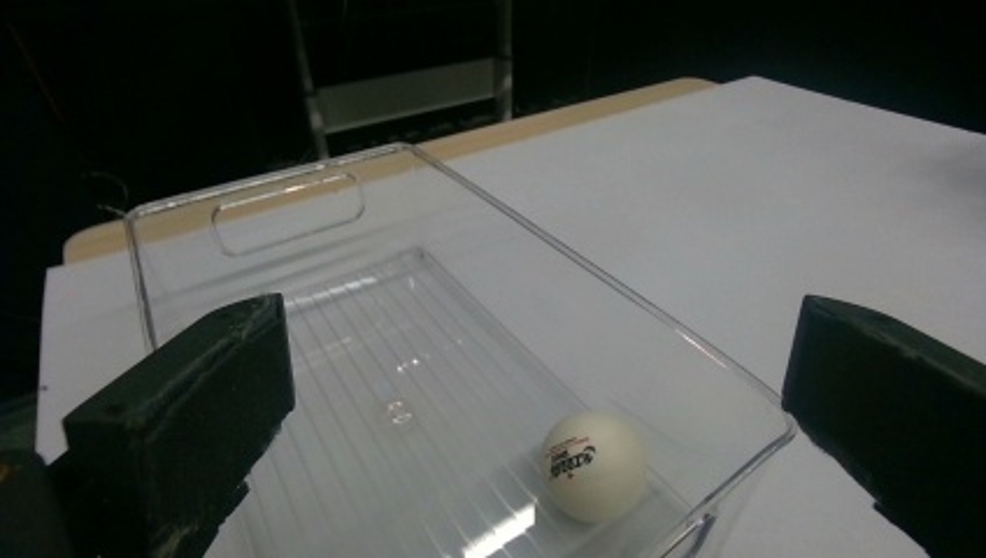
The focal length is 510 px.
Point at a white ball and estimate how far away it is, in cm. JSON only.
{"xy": [594, 456], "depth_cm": 17.8}
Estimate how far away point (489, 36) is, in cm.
212.2
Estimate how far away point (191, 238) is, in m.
0.28
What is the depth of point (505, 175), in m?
0.47
